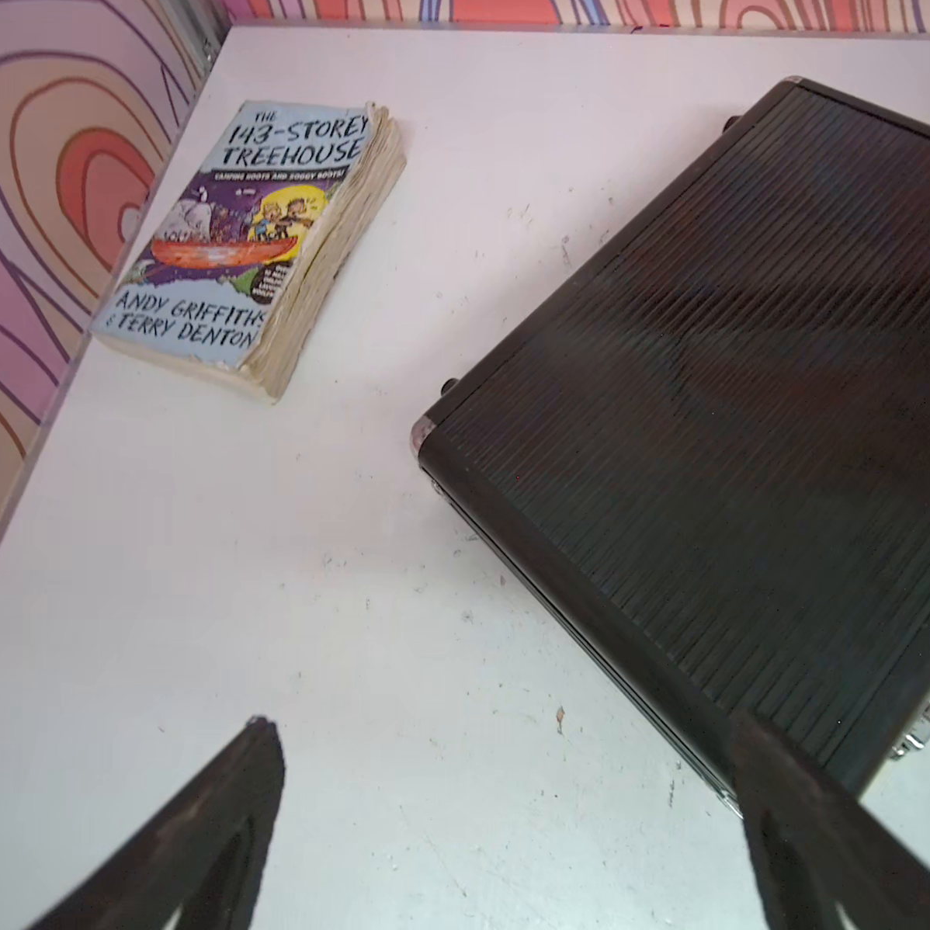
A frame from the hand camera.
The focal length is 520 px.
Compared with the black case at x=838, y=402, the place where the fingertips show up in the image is lower.
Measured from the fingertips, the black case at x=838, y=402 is 20 cm away.
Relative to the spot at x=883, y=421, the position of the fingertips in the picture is lower.
